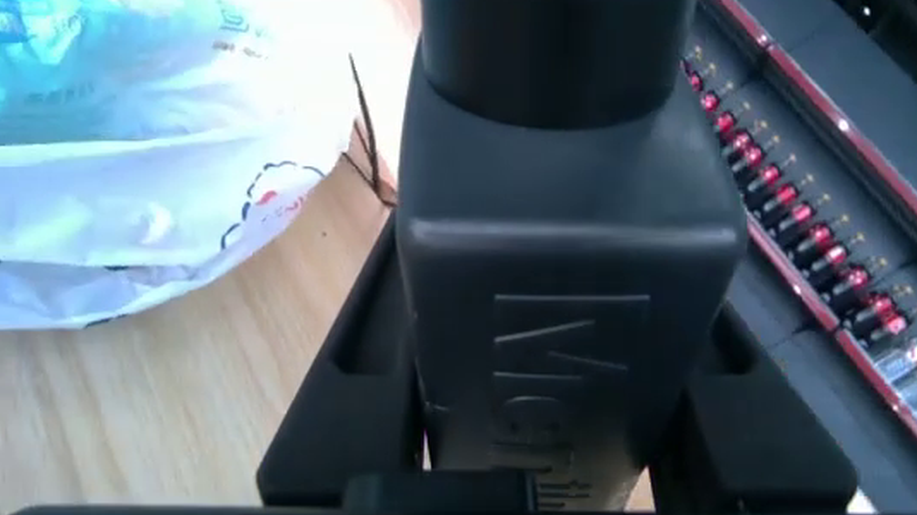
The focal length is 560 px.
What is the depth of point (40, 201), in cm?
17.9
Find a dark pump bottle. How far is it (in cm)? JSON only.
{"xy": [572, 201], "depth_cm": 5.6}
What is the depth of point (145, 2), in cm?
24.4
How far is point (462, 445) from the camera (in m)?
0.082
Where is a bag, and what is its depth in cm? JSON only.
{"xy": [145, 114], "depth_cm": 24.5}
